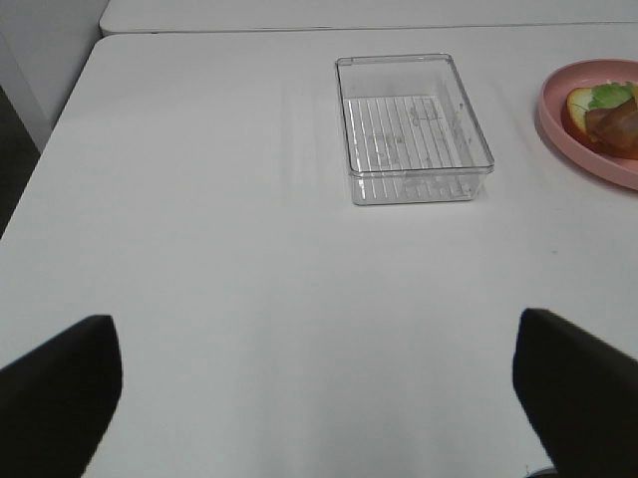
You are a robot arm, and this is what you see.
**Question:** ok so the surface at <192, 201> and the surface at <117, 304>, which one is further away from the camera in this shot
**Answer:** the surface at <192, 201>

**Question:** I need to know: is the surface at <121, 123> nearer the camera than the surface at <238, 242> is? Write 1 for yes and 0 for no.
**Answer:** 0

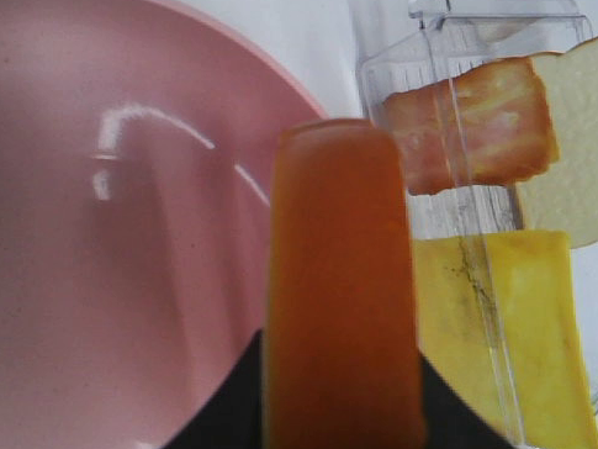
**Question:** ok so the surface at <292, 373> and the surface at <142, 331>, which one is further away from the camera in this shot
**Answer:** the surface at <142, 331>

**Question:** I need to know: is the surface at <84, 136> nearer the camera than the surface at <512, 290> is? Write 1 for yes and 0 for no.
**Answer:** 1

